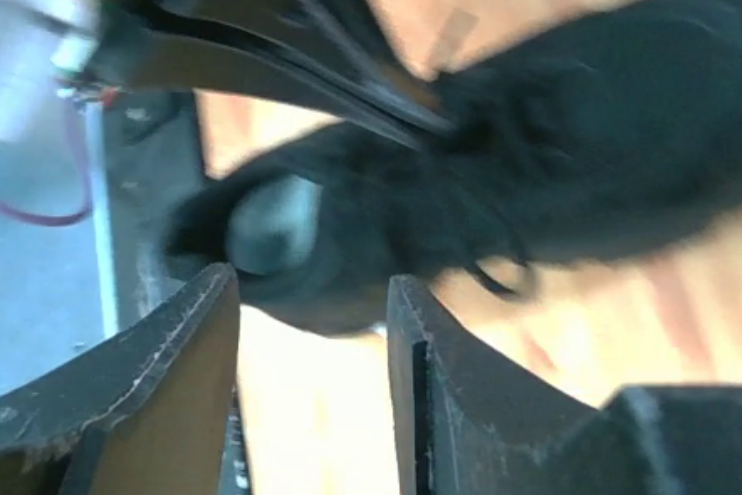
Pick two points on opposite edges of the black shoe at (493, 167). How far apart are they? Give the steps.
Actual size ~ 8.0 cm
Edge pixels: (456, 73), (532, 263)
Apparent size = sqrt((532 - 456)**2 + (263 - 73)**2) = 205 px
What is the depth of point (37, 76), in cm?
14.7
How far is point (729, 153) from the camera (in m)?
0.23
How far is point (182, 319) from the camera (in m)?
0.11
